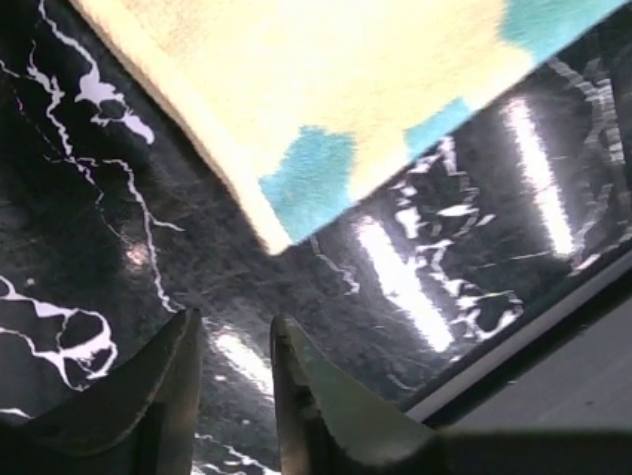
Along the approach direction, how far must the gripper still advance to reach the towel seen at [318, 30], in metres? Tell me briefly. Estimated 0.05m.
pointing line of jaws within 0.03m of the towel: no
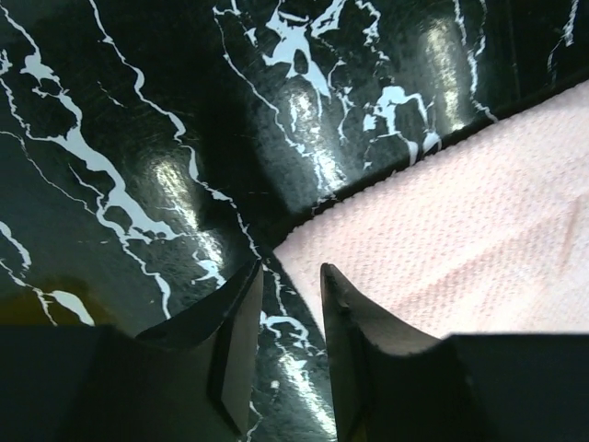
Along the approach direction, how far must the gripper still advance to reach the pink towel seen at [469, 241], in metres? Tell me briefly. Estimated 0.04m.
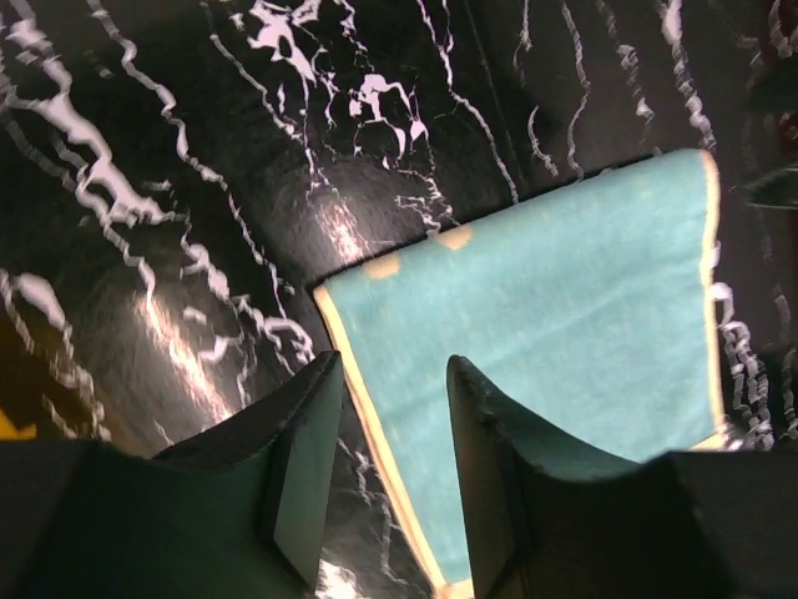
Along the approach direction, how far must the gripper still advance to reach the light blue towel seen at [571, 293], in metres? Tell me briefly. Estimated 0.11m.
